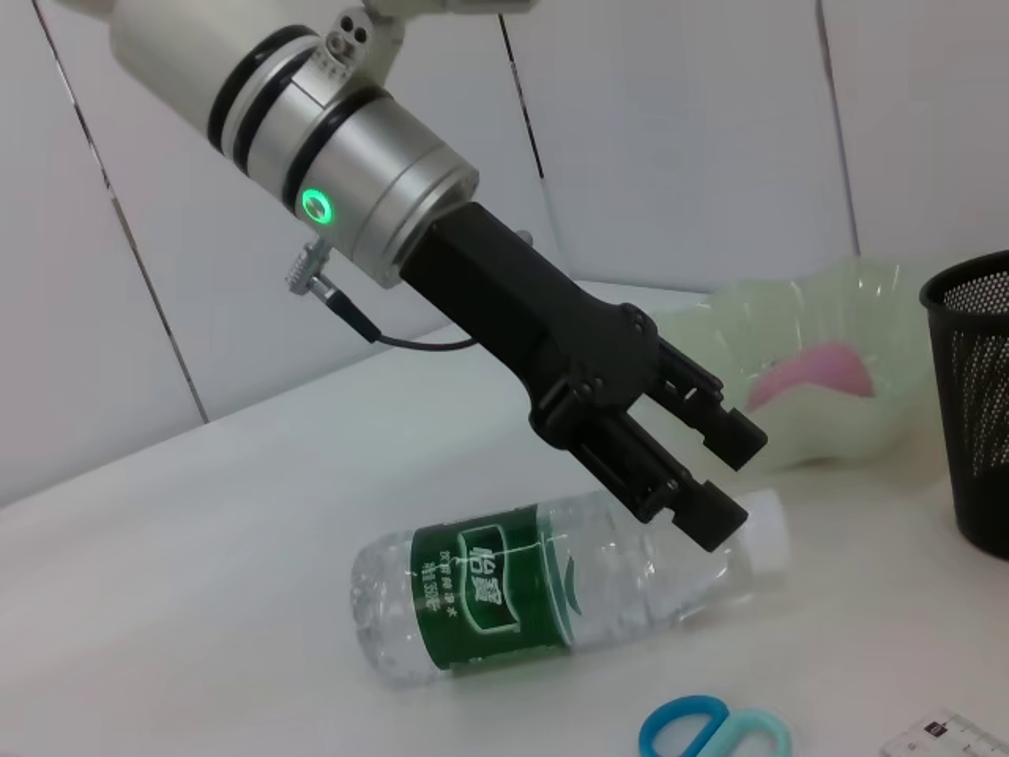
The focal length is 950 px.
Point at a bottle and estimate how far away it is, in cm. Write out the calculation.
Pixel: (565, 574)
Endpoints: (355, 618), (787, 532)
Size in pixels = √((787 - 355)² + (618 - 532)²) = 440 px
True size ≈ 17.6 cm
Distance from the camera = focal length × true size / size in pixels = 950 × 17.6 / 440 = 38.0 cm
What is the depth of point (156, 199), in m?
0.843
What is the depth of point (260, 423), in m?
0.829
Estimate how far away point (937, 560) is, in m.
0.387
